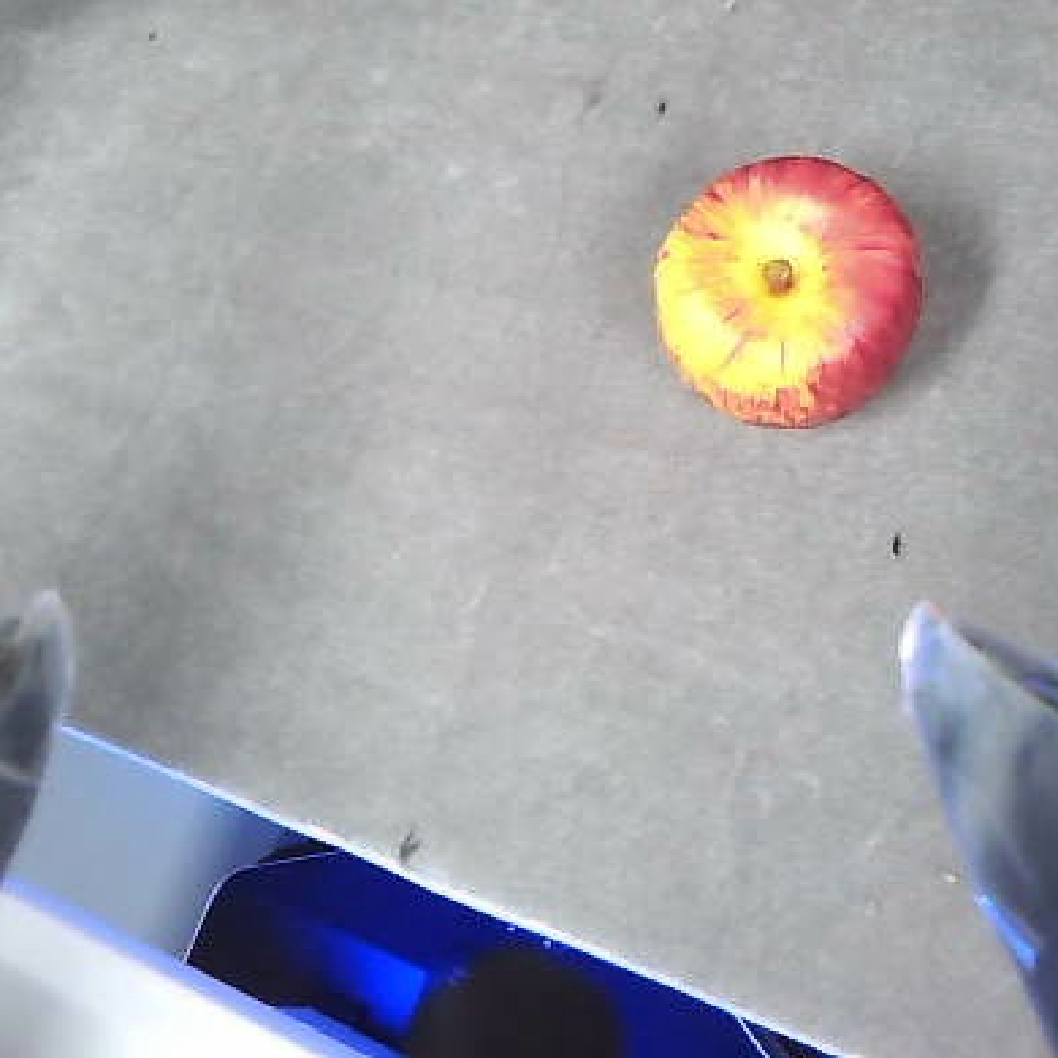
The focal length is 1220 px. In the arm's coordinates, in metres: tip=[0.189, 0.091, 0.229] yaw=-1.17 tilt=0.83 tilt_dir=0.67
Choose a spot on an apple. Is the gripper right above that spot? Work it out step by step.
Apple: at (793, 288)
Going straight down, the gripper lands at: (714, 827)
Offset right in the picture ≈ 0.035 m
Offset up in the picture ≈ 0.124 m
Picture right, in the arm's axes = (cos(yaw), sin(yaw)) = (cos(-1.17), sin(-1.17)) = (0.390, -0.921)
Picture up, in the arm's axes = (-sin(yaw), cos(yaw)) = (0.921, 0.390)
Move = offset right × picture right + offset up × picture up = 0.035 × (0.390, -0.921) + 0.124 × (0.921, 0.390) = (0.128, 0.016) m
Target = tip + move = (0.189, 0.091) + (0.128, 0.016) = (0.317, 0.107) m
Distance to move = √(0.128² + 0.016²) = 0.129 m
Lined up (within 0.02 m)? 0.129 ≥ 0.02, so no
